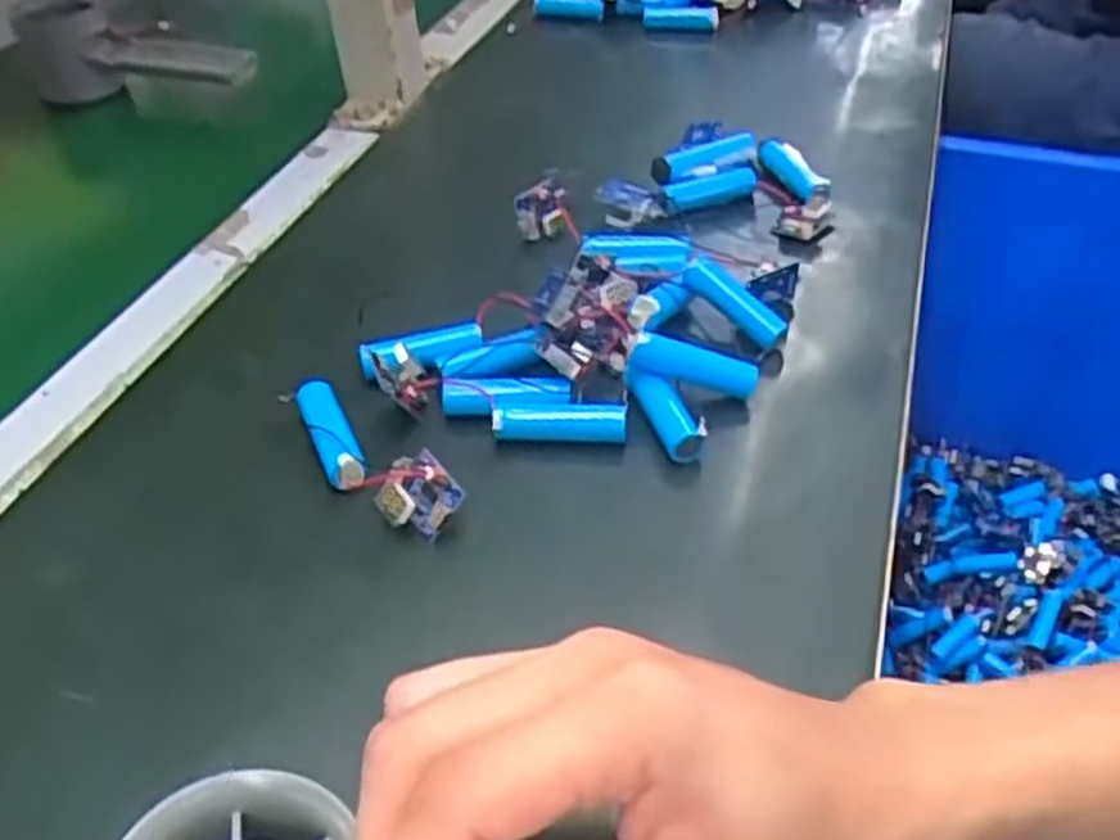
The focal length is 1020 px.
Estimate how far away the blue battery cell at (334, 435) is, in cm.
38.2
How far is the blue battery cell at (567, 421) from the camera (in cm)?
38.5
